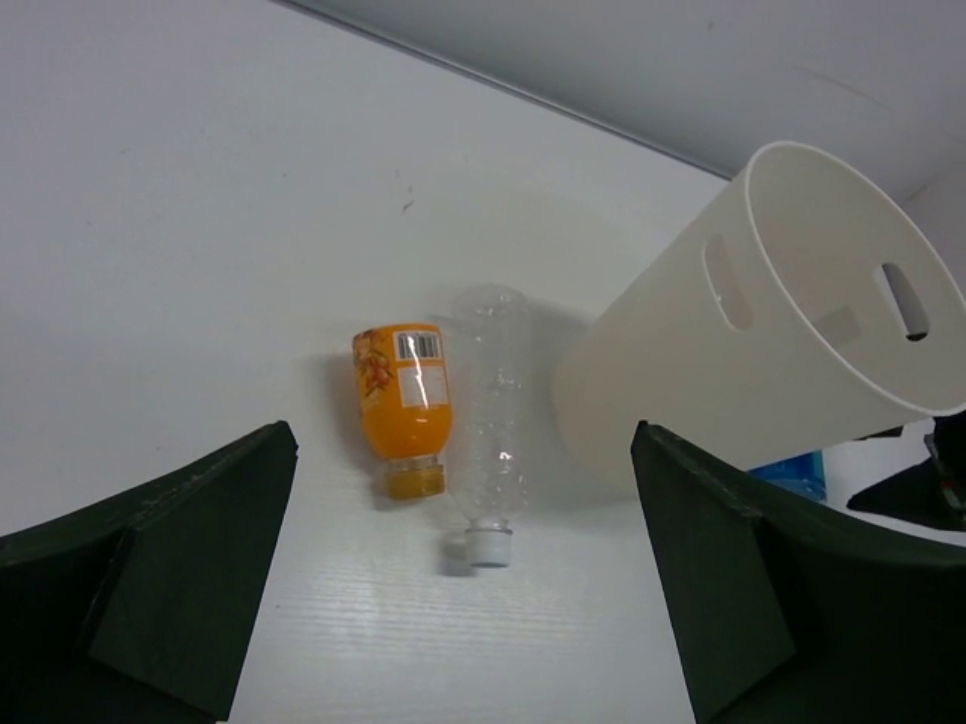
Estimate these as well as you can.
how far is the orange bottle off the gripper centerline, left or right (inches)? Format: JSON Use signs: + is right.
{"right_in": -1.9}
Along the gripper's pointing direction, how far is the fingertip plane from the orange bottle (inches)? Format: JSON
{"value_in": 6.5}
